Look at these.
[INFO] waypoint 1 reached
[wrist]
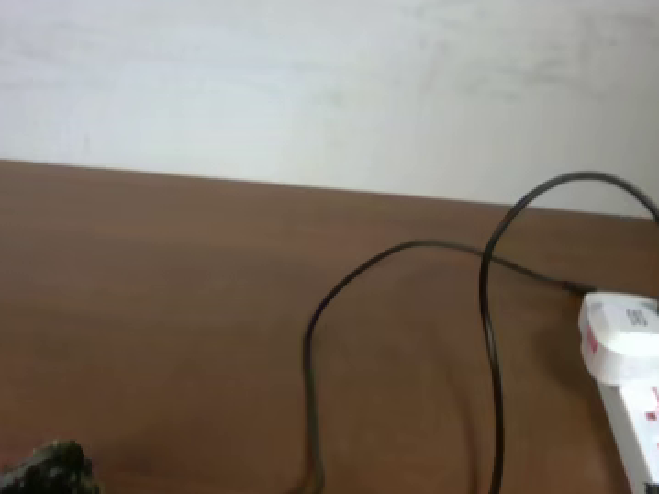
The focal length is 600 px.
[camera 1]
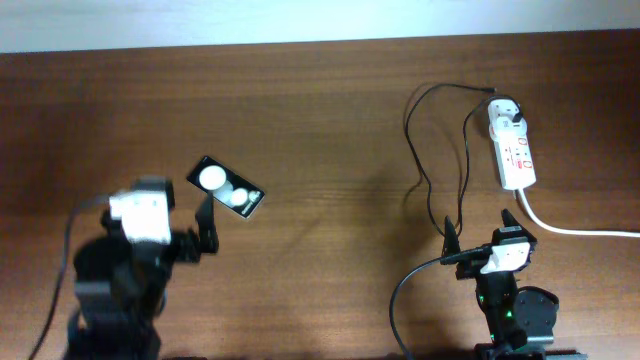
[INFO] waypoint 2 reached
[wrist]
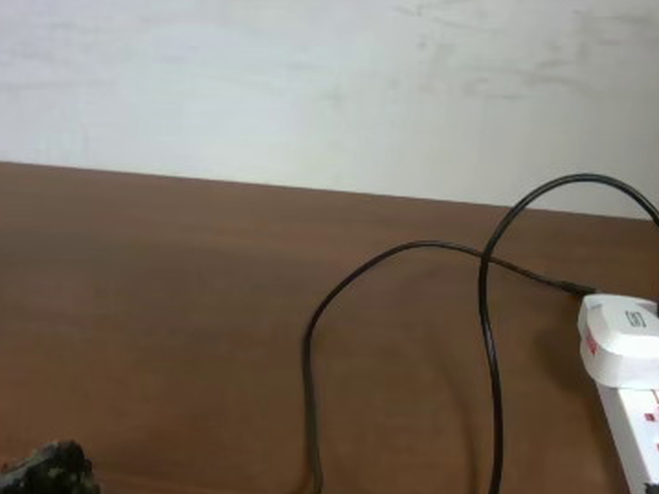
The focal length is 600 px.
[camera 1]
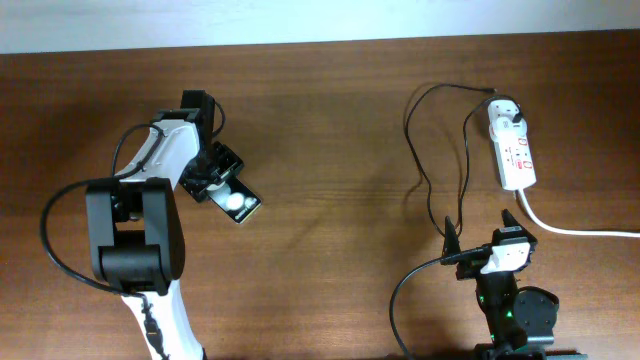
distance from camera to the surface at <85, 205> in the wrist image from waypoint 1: 59.1 centimeters
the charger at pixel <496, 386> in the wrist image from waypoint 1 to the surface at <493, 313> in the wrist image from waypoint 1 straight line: 8.7 centimeters
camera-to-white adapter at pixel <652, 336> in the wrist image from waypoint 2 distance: 32.1 centimeters
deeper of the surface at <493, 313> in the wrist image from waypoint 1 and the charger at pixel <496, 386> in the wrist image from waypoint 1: the surface at <493, 313> in the wrist image from waypoint 1
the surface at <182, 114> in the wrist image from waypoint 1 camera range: 62.7 centimeters
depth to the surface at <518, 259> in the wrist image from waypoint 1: 51.3 centimeters
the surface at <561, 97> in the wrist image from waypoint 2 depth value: 56.0 centimeters
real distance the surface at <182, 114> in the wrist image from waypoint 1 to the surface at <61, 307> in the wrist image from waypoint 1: 26.2 centimeters
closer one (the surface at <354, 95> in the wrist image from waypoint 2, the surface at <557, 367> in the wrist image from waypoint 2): the surface at <557, 367> in the wrist image from waypoint 2
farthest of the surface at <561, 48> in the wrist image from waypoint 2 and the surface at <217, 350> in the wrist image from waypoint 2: the surface at <561, 48> in the wrist image from waypoint 2
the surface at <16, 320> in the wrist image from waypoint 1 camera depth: 42.6 centimeters
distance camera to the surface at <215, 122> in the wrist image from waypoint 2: 62.4 centimeters
